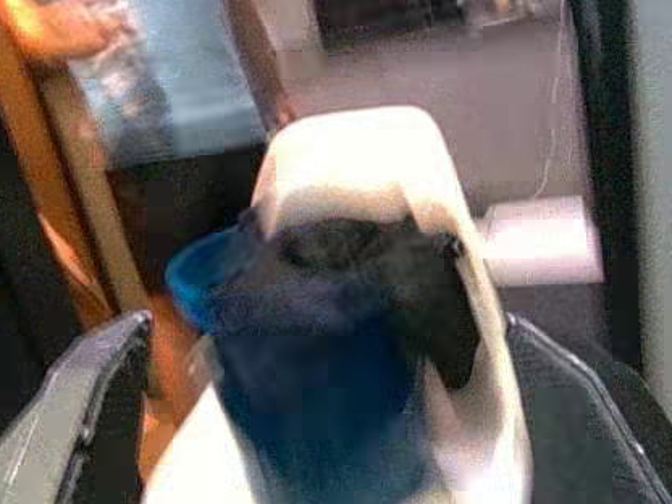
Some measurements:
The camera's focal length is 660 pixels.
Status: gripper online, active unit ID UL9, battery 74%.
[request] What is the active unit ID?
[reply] UL9
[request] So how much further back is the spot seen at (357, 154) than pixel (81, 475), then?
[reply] About 82.0 cm
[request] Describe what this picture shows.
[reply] A blurry close view shows a cream-coloured, curved object with dark and blue items in front of it, between two dark gripper jaws.
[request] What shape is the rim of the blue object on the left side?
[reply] Rounded, like a curved rim
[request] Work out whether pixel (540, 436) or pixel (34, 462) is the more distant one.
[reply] Pixel (540, 436)
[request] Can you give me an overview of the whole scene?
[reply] The image is blurred and looks past two dark jaws at a pale, rounded object with something dark and blue against it. Orange-brown, wood-like pieces and a light blue surface are on the left. A greyish surface and a whitish block-like shape are on the right.
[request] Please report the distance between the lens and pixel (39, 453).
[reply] About 7.3 cm
